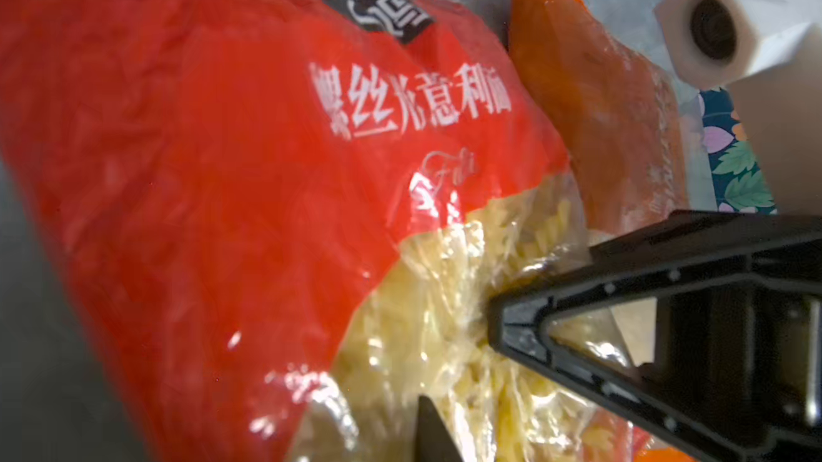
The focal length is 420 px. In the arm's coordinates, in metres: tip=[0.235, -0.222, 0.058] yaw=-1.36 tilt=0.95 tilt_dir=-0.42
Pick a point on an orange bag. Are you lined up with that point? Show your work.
Orange bag: at (604, 95)
Going straight down, the gripper lands at: (354, 423)
Offset right in the picture ≈ 0.180 m
Offset up in the picture ≈ 0.127 m
Picture right, in the arm's axes = (cos(yaw), sin(yaw)) = (cos(-1.36), sin(-1.36)) = (0.209, -0.978)
Picture up, in the arm's axes = (-sin(yaw), cos(yaw)) = (0.978, 0.209)
Move = offset right · picture right + offset up · picture up = 0.180 · (0.209, -0.978) + 0.127 · (0.978, 0.209) = (0.162, -0.149) m
Goal = tip + move = (0.235, -0.222) + (0.162, -0.149) = (0.397, -0.371) m
Length of the move = √(0.162² + (-0.149)²) = 0.220 m
Lined up (within 0.02 m)? 0.220 ≥ 0.02, so no
